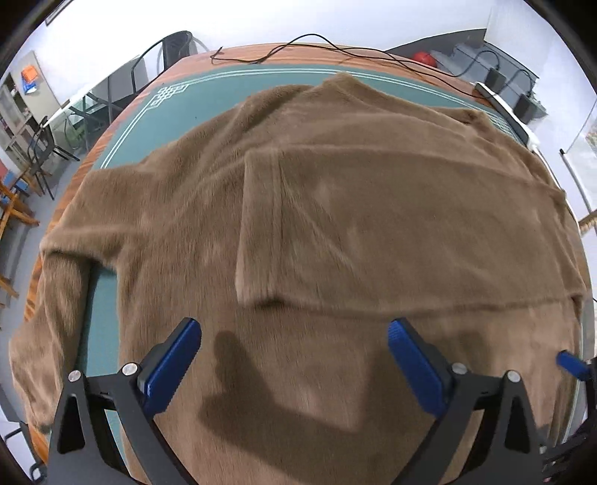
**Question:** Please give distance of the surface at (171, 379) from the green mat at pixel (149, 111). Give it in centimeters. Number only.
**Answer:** 38.7

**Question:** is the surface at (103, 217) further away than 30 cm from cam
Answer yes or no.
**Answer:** no

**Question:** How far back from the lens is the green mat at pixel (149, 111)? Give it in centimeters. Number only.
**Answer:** 26.3

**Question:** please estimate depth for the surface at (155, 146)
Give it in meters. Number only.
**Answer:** 0.219

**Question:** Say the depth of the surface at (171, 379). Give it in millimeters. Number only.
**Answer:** 72

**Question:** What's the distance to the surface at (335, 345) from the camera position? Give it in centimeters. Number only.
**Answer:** 12.0

